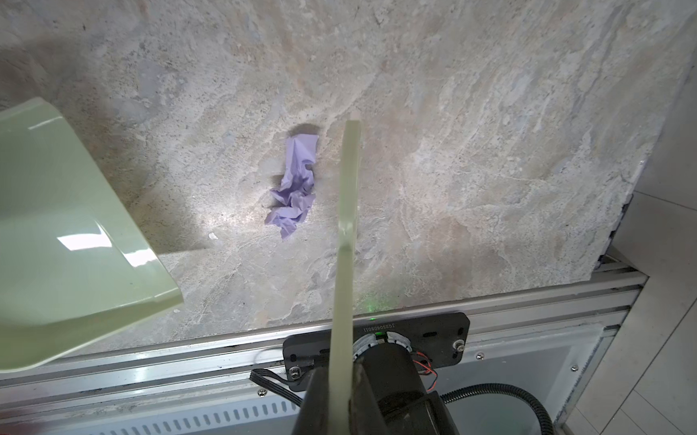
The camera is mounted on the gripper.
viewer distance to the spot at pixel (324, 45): 7.0 inches
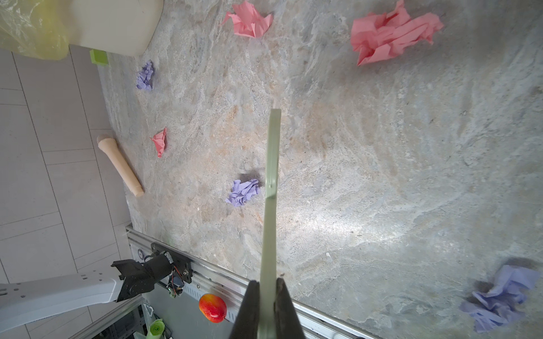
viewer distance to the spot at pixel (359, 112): 9.0 inches
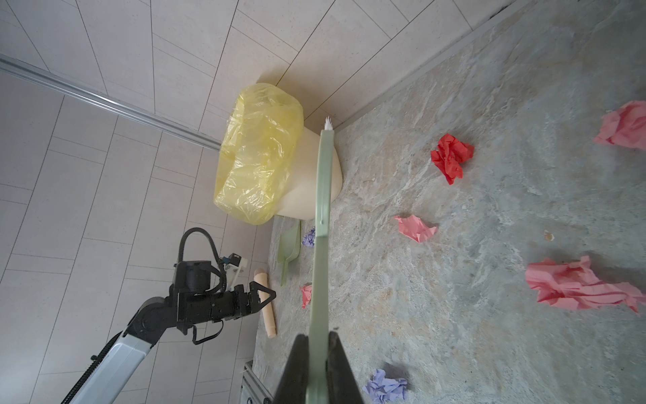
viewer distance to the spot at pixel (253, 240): 36.7 inches
